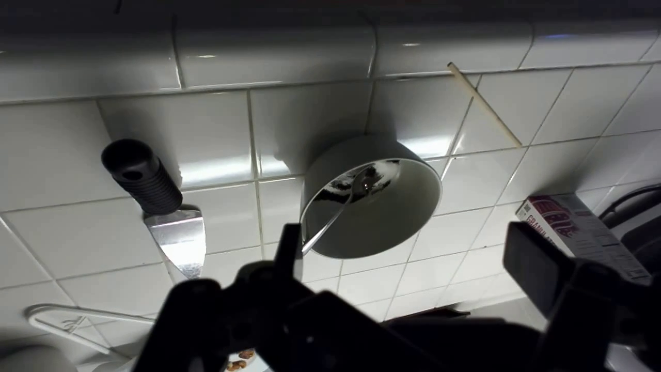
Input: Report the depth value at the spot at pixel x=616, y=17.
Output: Approx. 36.1 centimetres.
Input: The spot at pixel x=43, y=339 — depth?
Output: Approx. 48.6 centimetres.
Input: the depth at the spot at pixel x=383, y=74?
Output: Approx. 33.0 centimetres.
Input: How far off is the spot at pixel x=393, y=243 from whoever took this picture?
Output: Approx. 41.2 centimetres.
